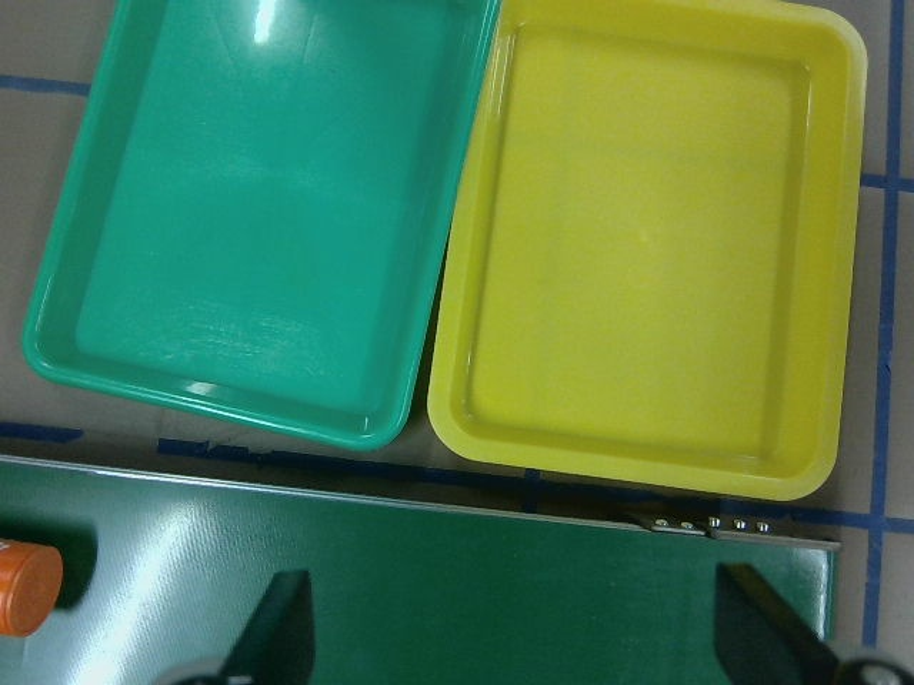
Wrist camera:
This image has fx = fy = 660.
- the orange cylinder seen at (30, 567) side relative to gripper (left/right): left
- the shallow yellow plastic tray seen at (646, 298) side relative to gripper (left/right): right
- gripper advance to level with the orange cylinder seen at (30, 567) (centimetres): 17.3
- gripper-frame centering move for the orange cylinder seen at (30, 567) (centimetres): 23.4 to the left and 7.8 down
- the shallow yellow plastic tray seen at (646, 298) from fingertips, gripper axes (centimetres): 11.4 to the right, 5.5 up and 29.9 forward
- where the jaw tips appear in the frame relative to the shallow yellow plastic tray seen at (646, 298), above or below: below
